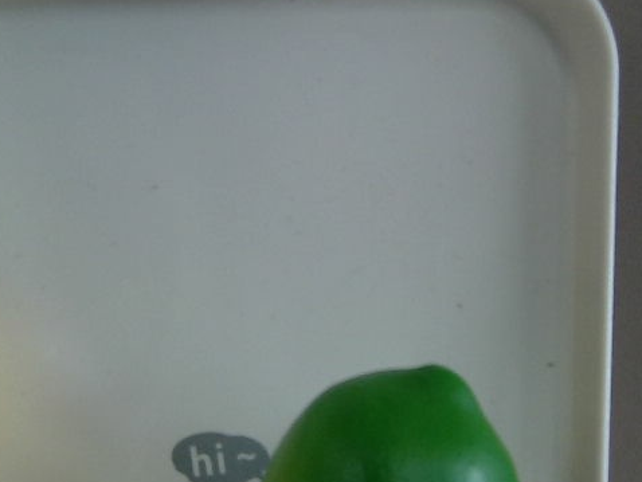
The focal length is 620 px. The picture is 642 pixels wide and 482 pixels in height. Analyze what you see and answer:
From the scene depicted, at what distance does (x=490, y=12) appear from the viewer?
17.3 centimetres

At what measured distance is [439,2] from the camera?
0.173 m

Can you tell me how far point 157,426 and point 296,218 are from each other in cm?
7.3

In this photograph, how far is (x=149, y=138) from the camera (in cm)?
17.9

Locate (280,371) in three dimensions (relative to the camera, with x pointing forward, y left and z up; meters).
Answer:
(0.177, 0.012, -0.037)

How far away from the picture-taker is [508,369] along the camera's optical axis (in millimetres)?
173

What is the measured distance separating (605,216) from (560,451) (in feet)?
0.215

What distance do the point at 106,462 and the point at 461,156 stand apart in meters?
0.136

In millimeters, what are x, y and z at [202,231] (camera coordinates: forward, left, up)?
(178, 34, 3)

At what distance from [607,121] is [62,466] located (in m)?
0.184

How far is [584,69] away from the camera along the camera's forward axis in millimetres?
170

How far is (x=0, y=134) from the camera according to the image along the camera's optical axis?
0.597 ft

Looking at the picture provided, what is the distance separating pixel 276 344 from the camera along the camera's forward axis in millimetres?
177

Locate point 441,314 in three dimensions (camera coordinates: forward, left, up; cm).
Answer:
(17.4, -3.4, -2.1)

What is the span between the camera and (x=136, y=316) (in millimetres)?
180

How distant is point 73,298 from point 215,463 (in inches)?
2.52

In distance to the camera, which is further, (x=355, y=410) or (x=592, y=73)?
(x=592, y=73)

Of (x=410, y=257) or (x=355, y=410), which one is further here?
(x=410, y=257)

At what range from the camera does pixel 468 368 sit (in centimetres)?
17.4

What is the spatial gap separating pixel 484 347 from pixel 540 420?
2.6cm

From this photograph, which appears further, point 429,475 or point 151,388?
point 151,388
